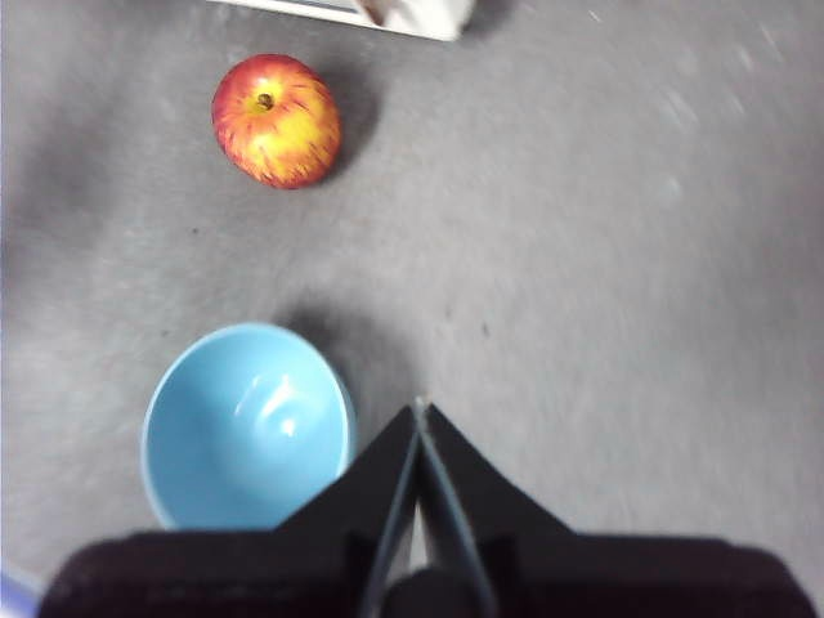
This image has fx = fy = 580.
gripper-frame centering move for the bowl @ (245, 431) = left: 4 in, down: 5 in
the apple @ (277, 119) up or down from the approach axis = up
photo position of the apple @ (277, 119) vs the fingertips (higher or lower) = higher
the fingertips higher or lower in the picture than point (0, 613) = higher
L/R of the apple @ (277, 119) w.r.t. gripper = left
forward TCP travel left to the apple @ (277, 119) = 9 in
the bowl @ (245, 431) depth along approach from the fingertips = 8 in
